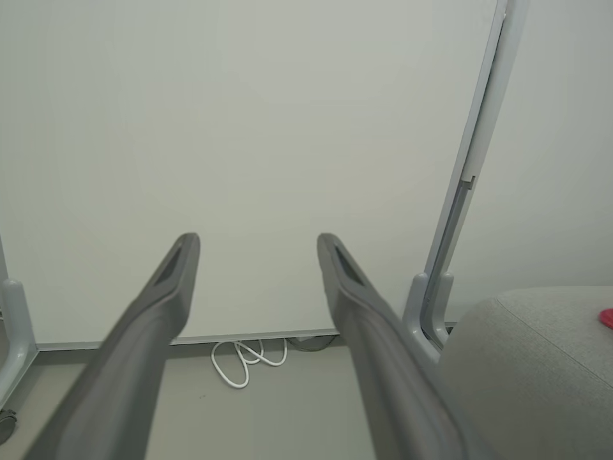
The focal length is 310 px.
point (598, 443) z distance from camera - 16 inches.
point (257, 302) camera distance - 30 inches.
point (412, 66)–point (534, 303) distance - 20 inches.
